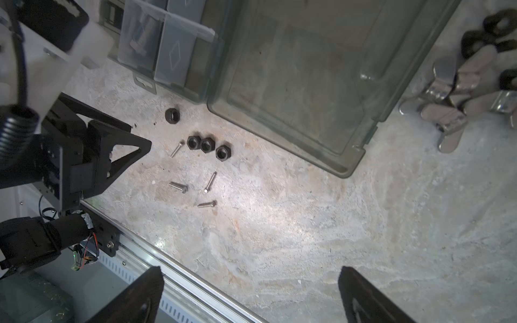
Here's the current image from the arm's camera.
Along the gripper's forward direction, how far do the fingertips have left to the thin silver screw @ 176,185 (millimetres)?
Roughly 222 mm ahead of the tips.

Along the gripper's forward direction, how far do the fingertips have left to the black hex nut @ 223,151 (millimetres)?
Roughly 207 mm ahead of the tips.

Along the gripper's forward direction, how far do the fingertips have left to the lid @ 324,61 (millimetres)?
Roughly 188 mm ahead of the tips.

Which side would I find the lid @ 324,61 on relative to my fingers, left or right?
The lid @ 324,61? right.

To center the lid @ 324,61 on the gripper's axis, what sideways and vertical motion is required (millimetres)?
The in-plane displacement from the gripper axis to the lid @ 324,61 amounts to 92 mm right and 101 mm up.

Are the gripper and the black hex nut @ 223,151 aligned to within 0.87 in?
no

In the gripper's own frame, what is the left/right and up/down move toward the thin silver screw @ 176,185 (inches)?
The gripper should go 5.0 in left and 3.1 in down.

